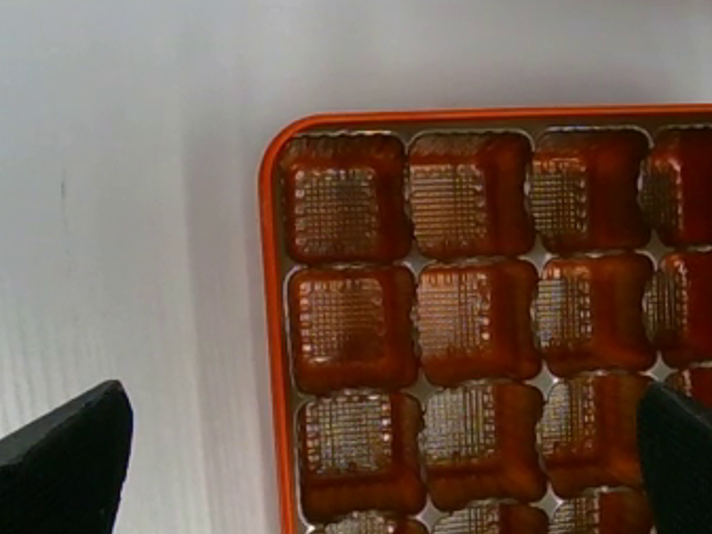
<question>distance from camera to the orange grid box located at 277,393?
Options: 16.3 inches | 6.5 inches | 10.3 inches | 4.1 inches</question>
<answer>10.3 inches</answer>
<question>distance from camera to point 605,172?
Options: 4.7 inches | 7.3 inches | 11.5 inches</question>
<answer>11.5 inches</answer>
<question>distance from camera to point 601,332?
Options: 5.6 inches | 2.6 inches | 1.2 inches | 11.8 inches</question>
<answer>11.8 inches</answer>
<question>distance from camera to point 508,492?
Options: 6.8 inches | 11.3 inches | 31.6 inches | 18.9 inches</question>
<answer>11.3 inches</answer>
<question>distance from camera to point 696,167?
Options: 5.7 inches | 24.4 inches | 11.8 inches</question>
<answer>11.8 inches</answer>
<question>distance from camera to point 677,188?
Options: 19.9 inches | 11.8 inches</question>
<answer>11.8 inches</answer>
